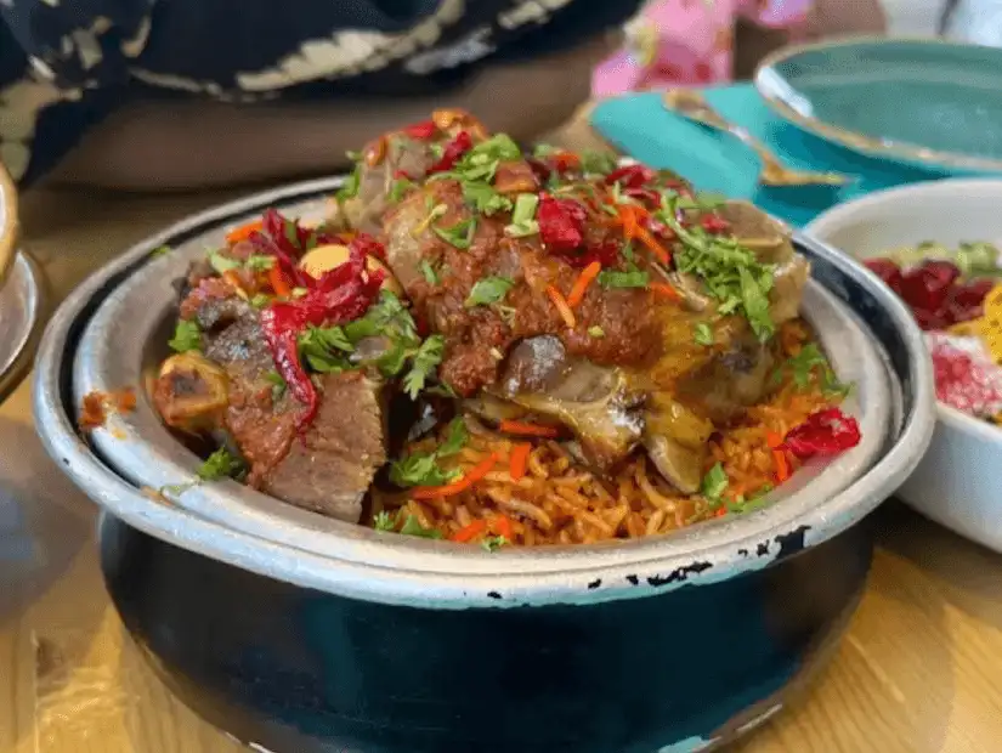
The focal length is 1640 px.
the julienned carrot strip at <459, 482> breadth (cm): 0.3
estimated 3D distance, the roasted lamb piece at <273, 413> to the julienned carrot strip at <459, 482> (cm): 5.1
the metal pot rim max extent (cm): 19.5
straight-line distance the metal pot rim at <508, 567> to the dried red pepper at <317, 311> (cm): 9.2
